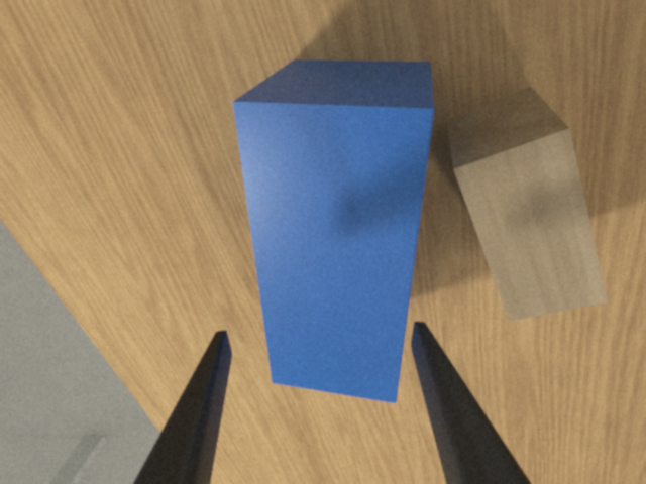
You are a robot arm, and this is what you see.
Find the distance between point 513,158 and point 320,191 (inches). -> 2.3 inches
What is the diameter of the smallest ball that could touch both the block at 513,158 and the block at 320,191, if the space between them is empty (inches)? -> 0.4 inches
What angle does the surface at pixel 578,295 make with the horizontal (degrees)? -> 0°
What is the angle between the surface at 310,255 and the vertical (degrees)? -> 90°
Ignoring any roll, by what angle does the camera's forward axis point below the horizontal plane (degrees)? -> 54°
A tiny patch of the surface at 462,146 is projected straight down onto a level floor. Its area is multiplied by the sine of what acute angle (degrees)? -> 0°
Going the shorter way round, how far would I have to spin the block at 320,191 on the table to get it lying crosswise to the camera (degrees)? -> 89°
